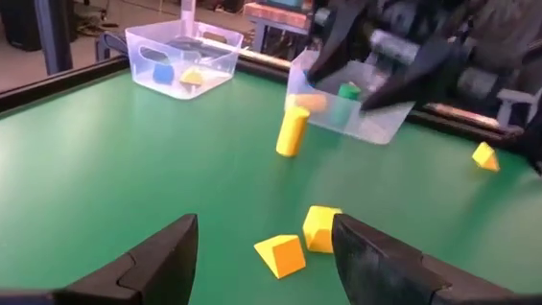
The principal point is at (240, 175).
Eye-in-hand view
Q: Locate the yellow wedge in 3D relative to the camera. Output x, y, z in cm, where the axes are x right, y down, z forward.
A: [3.4, 6.6, 26.2]
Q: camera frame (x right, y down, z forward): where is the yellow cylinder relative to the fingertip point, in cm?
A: [5.8, -7.6, 29.2]
